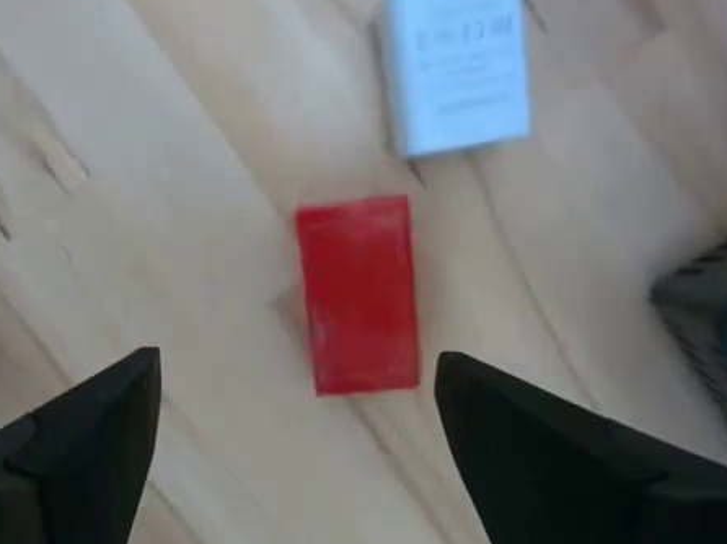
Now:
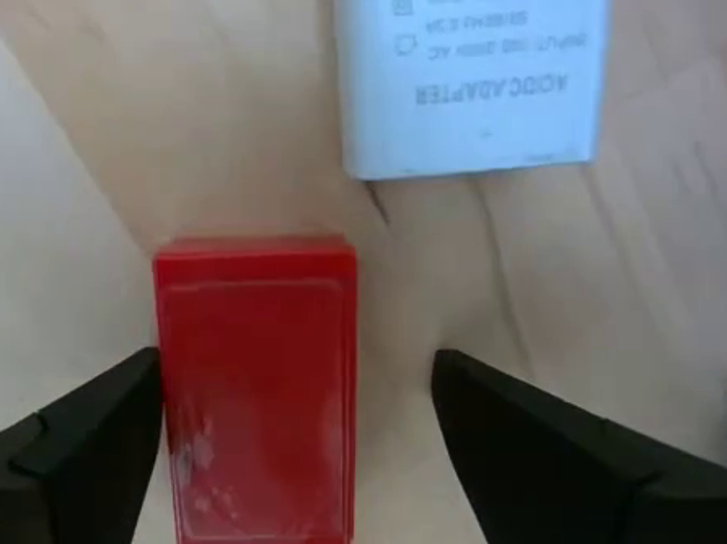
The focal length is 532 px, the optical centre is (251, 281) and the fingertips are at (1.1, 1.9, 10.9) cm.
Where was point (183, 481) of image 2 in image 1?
[320, 345]
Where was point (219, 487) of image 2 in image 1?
[340, 348]
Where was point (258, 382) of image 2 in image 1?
[354, 282]
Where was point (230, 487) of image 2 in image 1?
[346, 347]
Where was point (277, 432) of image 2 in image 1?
[367, 311]
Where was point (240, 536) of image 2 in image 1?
[353, 378]
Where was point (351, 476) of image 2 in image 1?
[416, 337]
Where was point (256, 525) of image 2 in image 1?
[363, 370]
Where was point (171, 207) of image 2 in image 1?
[294, 190]
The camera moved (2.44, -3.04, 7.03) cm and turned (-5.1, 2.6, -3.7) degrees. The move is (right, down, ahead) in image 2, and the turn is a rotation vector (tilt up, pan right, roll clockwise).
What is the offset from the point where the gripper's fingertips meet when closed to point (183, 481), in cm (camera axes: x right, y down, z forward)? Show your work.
Same point in image 1: (320, 345)
Lens distortion: small
Without the rotation = (320, 345) rotated by (5.1, -2.6, 3.7) degrees = (292, 301)
Shift in y = 301 - 481 = -180 px
Pixels from centre = 301 - 281 = 20 px
Depth = (focal length × move down - pixels from centre × move ahead) / shift = (532 × (-3.04) - 20 × 7.03) / (-180) = (-1617.28 - 140.6) / (-180) = -1757.88 / (-180) = 9.8 cm
Right of the camera = (x - centre x) × depth / focal length = (183 - 251) × 9.8 / 532 = -1.3 cm
Down from the camera = (y - centre y) × depth / focal length = (481 - 281) × 9.8 / 532 = 3.7 cm
From the fingertips = (right, down, depth) - fingertips = (-1.3, 3.7, 9.8) - (1.1, 1.9, 10.9) = (-2.4, 1.8, -1.1) cm
Between the fingers? maybe
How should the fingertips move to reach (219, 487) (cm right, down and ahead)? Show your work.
Same point in image 1: (340, 348)
Lens distortion: small
Without the rotation = (340, 348) rotated by (5.1, -2.6, 3.7) degrees = (312, 305)
Shift in y = 305 - 487 = -182 px
Pixels from centre = 305 - 281 = 24 px
Depth = (focal length × move down - pixels from centre × move ahead) / shift = (532 × (-3.04) - 24 × 7.03) / (-182) = (-1617.28 - 168.72) / (-182) = -1786 / (-182) = 9.8 cm
Right of the camera = (x - centre x) × depth / focal length = (219 - 251) × 9.8 / 532 = -0.6 cm
Down from the camera = (y - centre y) × depth / focal length = (487 - 281) × 9.8 / 532 = 3.8 cm
From the fingertips = (right, down, depth) - fingertips = (-0.6, 3.8, 9.8) - (1.1, 1.9, 10.9) = (-1.7, 1.9, -1.1) cm
Between the fingers? maybe
